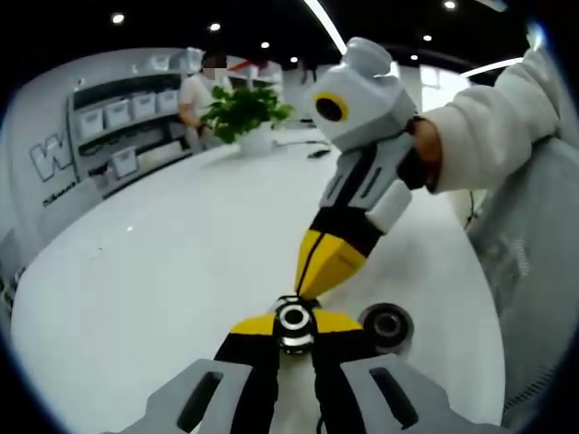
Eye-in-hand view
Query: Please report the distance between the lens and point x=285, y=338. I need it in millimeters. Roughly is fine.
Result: 109
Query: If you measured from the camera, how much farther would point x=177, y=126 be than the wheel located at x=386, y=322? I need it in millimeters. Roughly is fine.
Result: 2046
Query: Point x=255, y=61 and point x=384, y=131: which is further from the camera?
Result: point x=255, y=61
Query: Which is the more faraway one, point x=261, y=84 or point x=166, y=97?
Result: point x=261, y=84
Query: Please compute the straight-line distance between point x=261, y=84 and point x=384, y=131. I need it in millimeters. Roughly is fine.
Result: 4234
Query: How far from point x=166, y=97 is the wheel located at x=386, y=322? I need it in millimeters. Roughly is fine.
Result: 2494
